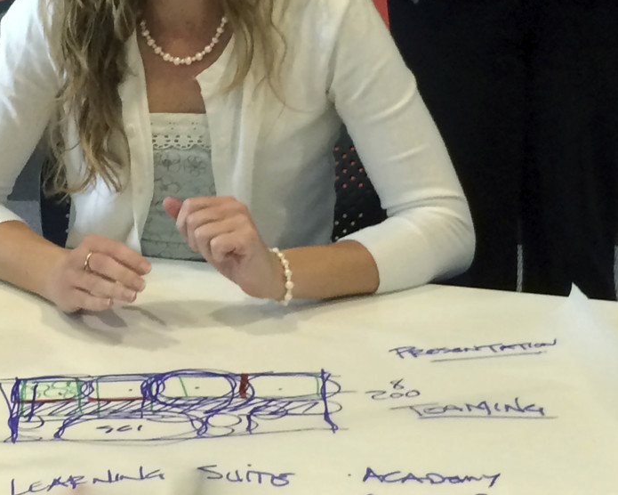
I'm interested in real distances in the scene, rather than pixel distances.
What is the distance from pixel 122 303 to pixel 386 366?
0.26 meters

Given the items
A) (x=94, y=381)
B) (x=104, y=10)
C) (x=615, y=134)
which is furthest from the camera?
(x=615, y=134)

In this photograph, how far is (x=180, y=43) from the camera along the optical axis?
1460mm

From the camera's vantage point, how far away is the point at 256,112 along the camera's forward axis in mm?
1422

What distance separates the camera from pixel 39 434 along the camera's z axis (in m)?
0.93

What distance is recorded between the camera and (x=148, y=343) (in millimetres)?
1108

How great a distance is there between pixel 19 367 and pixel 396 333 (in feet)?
1.10

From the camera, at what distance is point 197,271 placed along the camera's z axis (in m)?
1.28

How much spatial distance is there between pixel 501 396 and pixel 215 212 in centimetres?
31

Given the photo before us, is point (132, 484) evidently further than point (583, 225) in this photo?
No

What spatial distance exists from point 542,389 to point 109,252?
0.40 m

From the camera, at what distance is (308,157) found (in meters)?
1.47

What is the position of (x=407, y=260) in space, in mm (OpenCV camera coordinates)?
(95, 13, 1243)

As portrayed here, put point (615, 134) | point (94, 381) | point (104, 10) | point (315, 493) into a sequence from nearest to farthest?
1. point (315, 493)
2. point (94, 381)
3. point (104, 10)
4. point (615, 134)

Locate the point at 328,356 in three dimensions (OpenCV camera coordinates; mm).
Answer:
(16, 93, 1085)

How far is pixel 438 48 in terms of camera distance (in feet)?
6.21

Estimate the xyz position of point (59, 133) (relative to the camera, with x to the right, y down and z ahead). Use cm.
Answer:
(-29, -13, 144)

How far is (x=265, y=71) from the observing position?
141cm

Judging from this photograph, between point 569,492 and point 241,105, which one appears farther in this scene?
point 241,105

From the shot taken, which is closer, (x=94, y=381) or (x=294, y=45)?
(x=94, y=381)

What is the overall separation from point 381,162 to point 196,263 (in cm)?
24

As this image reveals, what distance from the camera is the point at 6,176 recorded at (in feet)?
4.68

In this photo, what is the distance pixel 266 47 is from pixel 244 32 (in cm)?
3
